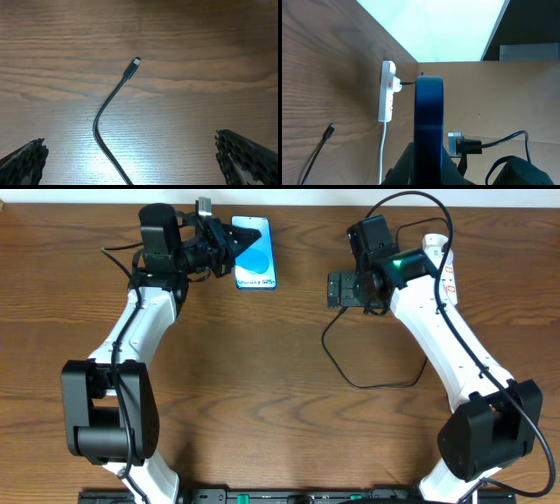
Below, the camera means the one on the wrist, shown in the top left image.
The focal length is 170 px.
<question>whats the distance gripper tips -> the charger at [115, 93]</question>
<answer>It measures 15.4cm.</answer>
